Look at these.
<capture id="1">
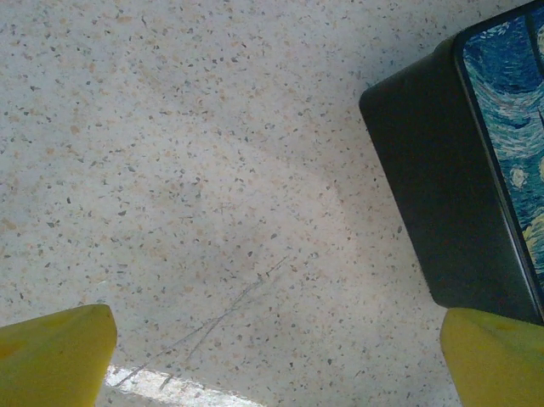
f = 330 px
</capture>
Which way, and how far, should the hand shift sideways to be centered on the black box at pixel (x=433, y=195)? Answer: Right: 9.4 cm.
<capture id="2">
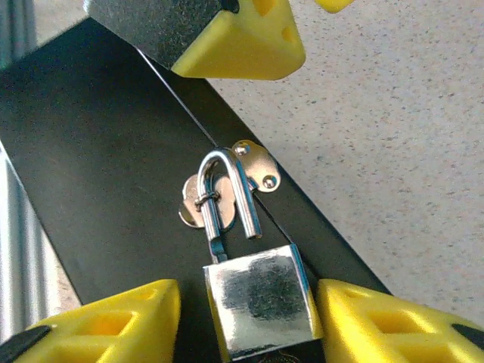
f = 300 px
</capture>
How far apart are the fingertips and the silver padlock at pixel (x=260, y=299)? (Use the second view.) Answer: 1.0 cm.
